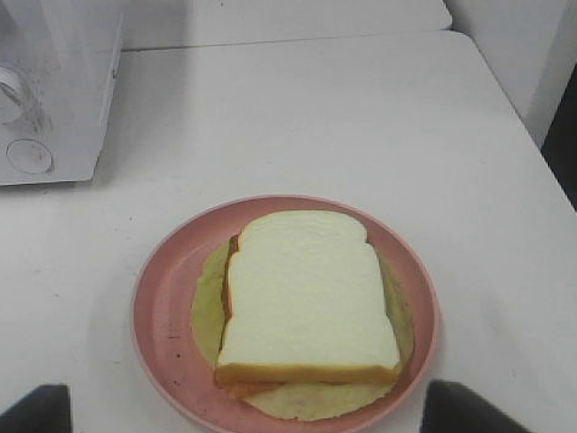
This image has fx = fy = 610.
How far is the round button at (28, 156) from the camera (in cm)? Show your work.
Actual span ≈ 3.5 cm
Edges: (7, 156), (51, 156)
Span in the image = 51 - 7 = 44 px
Depth = focal length * actual span / span in the image = 610 * 3.5 / 44 = 48.5 cm
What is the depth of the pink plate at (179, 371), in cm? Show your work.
Actual span ≈ 20.7 cm
Edges: (133, 320), (437, 320)
Span in the image = 437 - 133 = 304 px
Depth = focal length * actual span / span in the image = 610 * 20.7 / 304 = 41.5 cm
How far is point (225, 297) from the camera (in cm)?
40.6
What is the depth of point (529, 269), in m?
0.46
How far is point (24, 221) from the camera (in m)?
0.52
